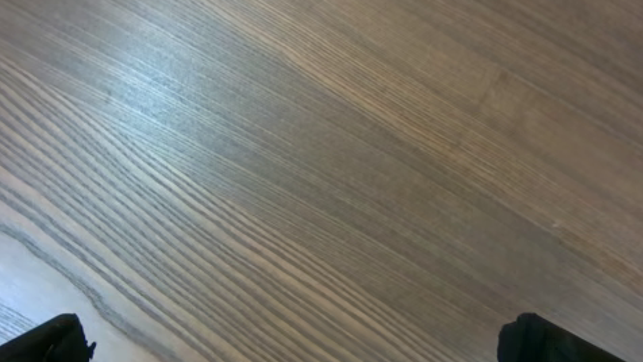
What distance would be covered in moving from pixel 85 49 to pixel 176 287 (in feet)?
0.669

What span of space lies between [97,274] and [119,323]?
3.9 cm

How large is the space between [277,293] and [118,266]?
0.396 ft

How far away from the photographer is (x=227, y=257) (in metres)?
0.330

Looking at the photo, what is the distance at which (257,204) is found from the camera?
0.339 m

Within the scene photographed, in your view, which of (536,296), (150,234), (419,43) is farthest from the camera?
(419,43)

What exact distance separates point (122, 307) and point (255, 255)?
10.5cm

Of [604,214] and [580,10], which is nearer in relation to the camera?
[604,214]

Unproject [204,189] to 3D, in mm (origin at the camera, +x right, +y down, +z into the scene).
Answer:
(-91, 7, 336)

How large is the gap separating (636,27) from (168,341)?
0.480m

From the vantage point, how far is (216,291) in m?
0.325

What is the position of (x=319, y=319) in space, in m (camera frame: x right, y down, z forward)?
(-0.002, 0.104, 0.330)

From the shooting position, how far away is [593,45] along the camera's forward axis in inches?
15.64

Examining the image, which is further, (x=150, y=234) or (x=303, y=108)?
(x=303, y=108)

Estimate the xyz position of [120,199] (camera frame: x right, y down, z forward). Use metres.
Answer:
(-0.153, 0.014, 0.328)

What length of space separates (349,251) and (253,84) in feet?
0.507

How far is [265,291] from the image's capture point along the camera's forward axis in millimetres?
329

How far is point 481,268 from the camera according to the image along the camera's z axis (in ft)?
1.151

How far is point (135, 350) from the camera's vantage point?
311 mm

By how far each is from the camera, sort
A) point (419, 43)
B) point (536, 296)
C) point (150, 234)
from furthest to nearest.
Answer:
point (419, 43) > point (536, 296) > point (150, 234)

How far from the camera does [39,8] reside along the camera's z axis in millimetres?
346

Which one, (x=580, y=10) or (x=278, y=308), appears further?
(x=580, y=10)

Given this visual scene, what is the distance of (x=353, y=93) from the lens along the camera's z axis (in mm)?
364
